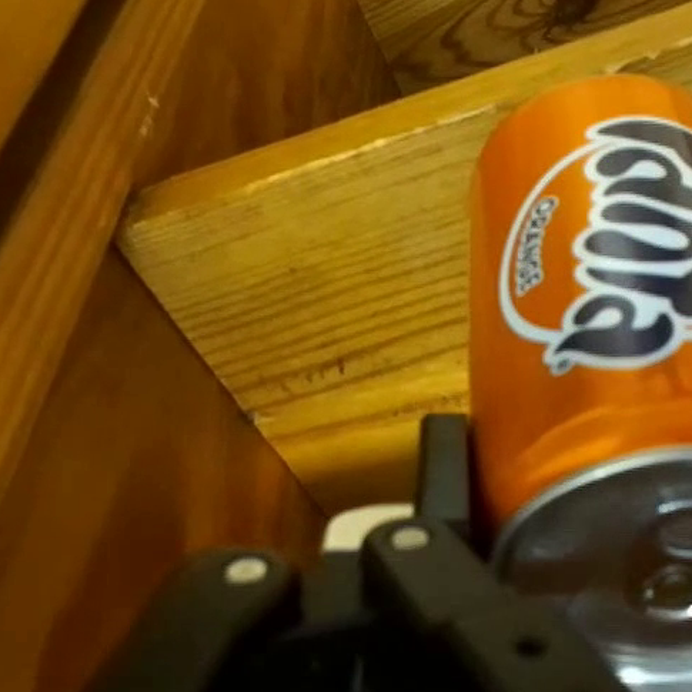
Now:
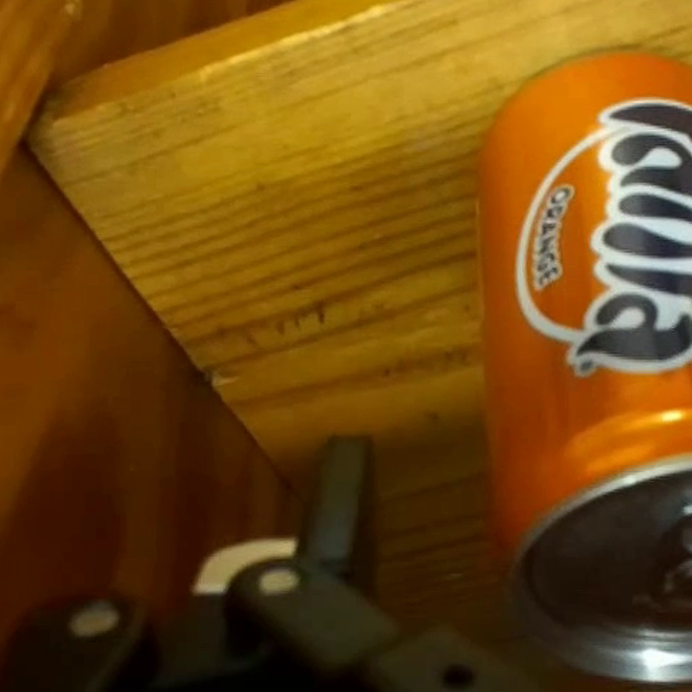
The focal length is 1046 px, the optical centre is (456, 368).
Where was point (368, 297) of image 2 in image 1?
[376, 353]
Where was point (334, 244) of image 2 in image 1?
[348, 312]
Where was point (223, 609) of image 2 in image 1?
on the gripper
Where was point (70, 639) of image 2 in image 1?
on the gripper
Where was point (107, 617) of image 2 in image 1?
on the gripper
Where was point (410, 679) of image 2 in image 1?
on the gripper
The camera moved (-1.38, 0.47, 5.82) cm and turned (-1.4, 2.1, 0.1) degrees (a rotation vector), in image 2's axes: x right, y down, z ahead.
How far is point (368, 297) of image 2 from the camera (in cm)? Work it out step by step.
Match in image 1: (376, 353)
Lens distortion: small
With the camera's turn undone = (376, 353) rotated by (1.4, -2.1, -0.1) degrees = (337, 327)
Shift in x = 337 - 368 = -31 px
Pixels from centre = 337 - 456 = -119 px
Depth = (focal length * move right - pixels from centre * move ahead) / shift = (1046 * (-1.38) - (-119) * 5.82) / (-31) = (-1443.48 - (-692.58)) / (-31) = -750.9 / (-31) = 24.2 cm
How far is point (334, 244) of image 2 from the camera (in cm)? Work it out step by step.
Match in image 1: (348, 312)
Lens distortion: small
With the camera's turn undone = (348, 312) rotated by (1.4, -2.1, -0.1) degrees = (309, 286)
Shift in y = 286 - 244 = 42 px
Pixels from centre = 286 - 368 = -82 px
Depth = (focal length * move down - pixels from centre * move ahead) / shift = (1046 * 0.47 - (-82) * 5.82) / 42 = (491.62 - (-477.24)) / 42 = 968.86 / 42 = 23.1 cm
